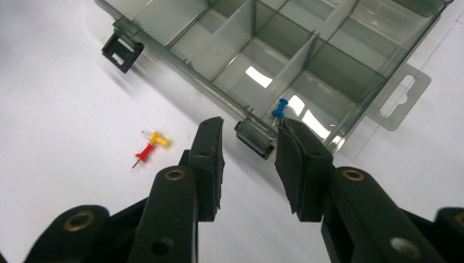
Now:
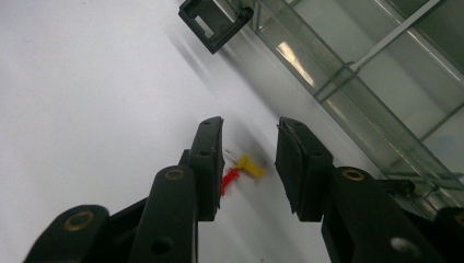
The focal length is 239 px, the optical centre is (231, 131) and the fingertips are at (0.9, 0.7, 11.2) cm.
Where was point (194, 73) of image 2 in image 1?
[122, 91]
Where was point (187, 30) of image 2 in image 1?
[109, 62]
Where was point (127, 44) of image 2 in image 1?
[76, 79]
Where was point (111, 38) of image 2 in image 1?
[65, 78]
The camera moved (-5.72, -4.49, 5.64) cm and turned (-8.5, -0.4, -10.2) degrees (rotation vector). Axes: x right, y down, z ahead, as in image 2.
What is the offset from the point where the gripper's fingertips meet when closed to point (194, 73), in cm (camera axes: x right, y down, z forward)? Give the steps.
Match in image 1: (122, 91)
Lens distortion: small
Without the rotation = (122, 91) rotated by (8.5, 0.4, 10.2) degrees = (132, 34)
Disparity in x = 132 - 194 = -62 px
Pixels from centre = 132 - 231 = -99 px
Depth = (focal length * move right - pixels from centre * move ahead) / disparity = (239 * (-5.72) - (-99) * 5.64) / (-62) = (-1367.08 - (-558.36)) / (-62) = -808.72 / (-62) = 13.0 cm
Right of the camera = (x - centre x) * depth / focal length = (194 - 231) * 13.0 / 239 = -2.0 cm
Down from the camera = (y - centre y) * depth / focal length = (73 - 131) * 13.0 / 239 = -3.2 cm
Offset = (right, down, depth) - fingertips = (-2.0, -3.2, 13.0) - (0.9, 0.7, 11.2) = (-2.9, -3.9, 1.8) cm
Would closing now pinch that exact spot? no
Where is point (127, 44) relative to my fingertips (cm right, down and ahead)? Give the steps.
Match in image 1: (76, 79)
Lens distortion: small
Without the rotation = (76, 79) rotated by (8.5, 0.4, 10.2) degrees = (86, 12)
Disparity in x = 86 - 127 = -41 px
Pixels from centre = 86 - 231 = -145 px
Depth = (focal length * move right - pixels from centre * move ahead) / disparity = (239 * (-5.72) - (-145) * 5.64) / (-41) = (-1367.08 - (-817.8)) / (-41) = -549.28 / (-41) = 13.4 cm
Right of the camera = (x - centre x) * depth / focal length = (127 - 231) * 13.4 / 239 = -5.8 cm
Down from the camera = (y - centre y) * depth / focal length = (44 - 131) * 13.4 / 239 = -4.9 cm
Offset = (right, down, depth) - fingertips = (-5.8, -4.9, 13.4) - (0.9, 0.7, 11.2) = (-6.7, -5.6, 2.2) cm
Would closing now pinch that exact spot? no
